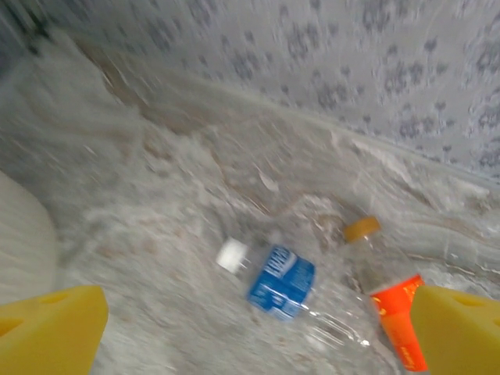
**Question:** Please determine the vector pointing from the gripper's fingertips to the orange-label bottle, with components in mm along the camera axes (x right, y down, z forward).
**Answer:** 134, 75, 203

**Question:** Provide the 3D position vector of the blue label in the camera's frame, axes x right, y down, z forward, in mm.
**Answer:** 26, 89, 275

